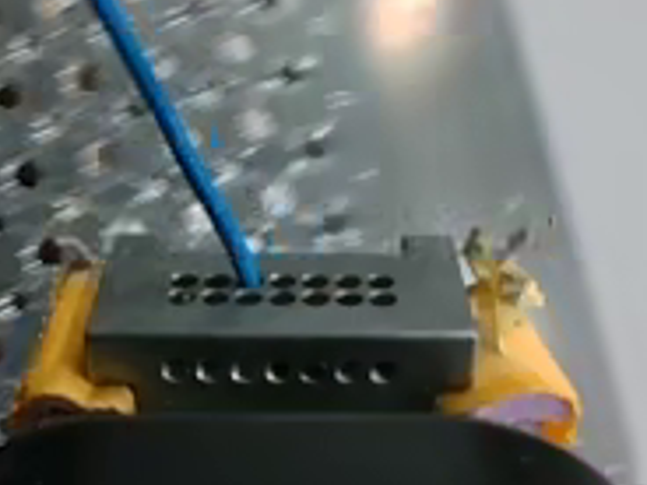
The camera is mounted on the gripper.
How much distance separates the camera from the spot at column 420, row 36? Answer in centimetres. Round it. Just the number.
27

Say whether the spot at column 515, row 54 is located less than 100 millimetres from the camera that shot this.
Nope.

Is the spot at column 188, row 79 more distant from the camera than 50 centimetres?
Nope.

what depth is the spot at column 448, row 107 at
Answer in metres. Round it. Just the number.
0.27

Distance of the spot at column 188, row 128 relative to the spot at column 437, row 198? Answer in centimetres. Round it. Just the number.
7

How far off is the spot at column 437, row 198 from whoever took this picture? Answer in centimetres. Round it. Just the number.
27

